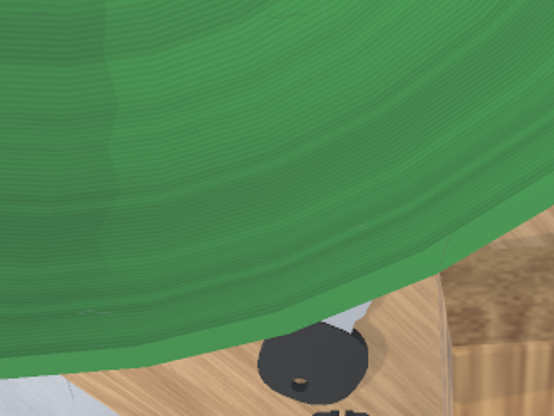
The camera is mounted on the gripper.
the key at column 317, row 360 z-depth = 0.14 metres
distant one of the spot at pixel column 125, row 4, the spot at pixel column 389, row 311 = the spot at pixel column 389, row 311
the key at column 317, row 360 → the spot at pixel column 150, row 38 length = 0.07 metres
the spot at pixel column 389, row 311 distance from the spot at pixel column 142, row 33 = 0.07 metres
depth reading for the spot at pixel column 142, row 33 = 0.10 metres
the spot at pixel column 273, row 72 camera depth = 0.09 metres
